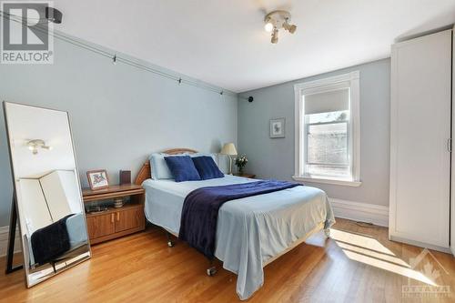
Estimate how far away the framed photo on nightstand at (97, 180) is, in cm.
262.7
